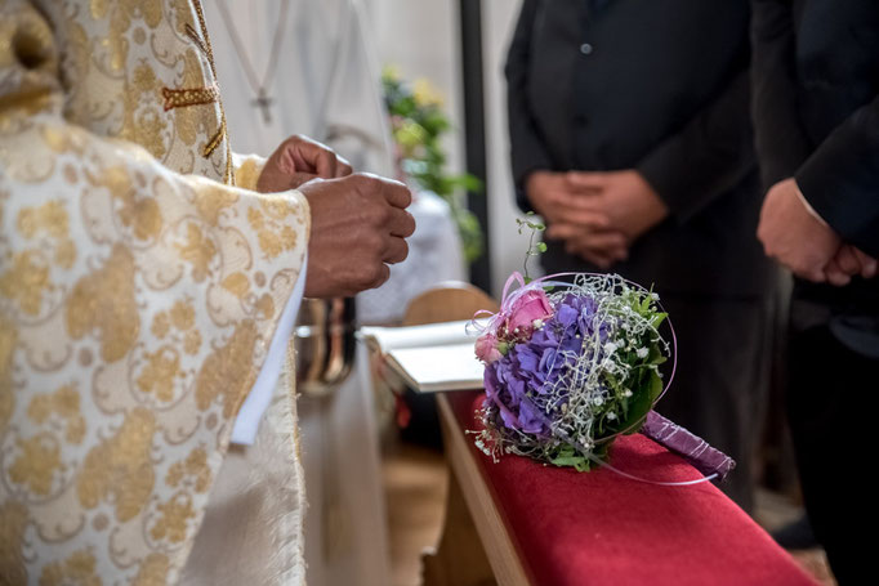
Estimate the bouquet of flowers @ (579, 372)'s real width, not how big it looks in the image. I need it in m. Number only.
0.19
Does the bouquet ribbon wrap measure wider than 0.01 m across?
Yes
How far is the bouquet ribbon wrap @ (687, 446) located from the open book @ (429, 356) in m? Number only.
0.44
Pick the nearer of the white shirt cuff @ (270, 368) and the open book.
white shirt cuff
